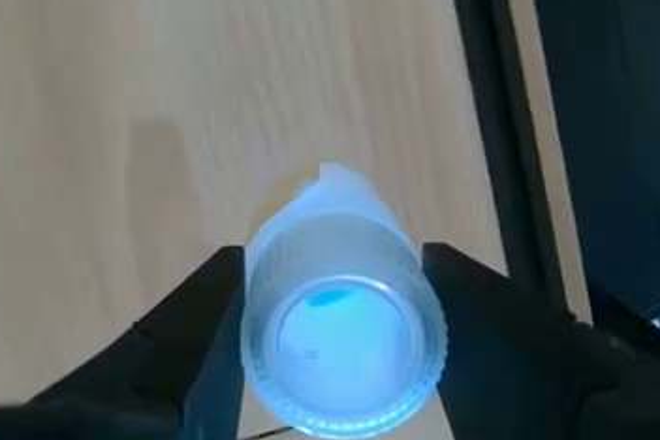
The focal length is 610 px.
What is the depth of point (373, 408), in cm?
8.8
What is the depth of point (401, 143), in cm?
19.1
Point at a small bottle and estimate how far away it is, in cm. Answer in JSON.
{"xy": [343, 322], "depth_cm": 9.1}
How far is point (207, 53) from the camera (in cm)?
18.2
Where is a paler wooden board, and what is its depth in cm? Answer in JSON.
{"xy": [34, 38], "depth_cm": 17.9}
